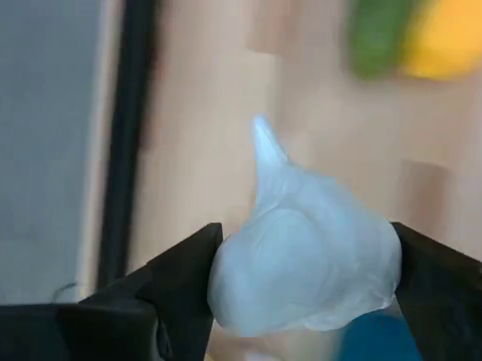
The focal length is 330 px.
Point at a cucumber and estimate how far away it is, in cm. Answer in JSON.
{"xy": [379, 16], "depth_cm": 17.5}
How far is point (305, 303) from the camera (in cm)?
8.2
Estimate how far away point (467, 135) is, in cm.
20.9
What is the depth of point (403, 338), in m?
0.229
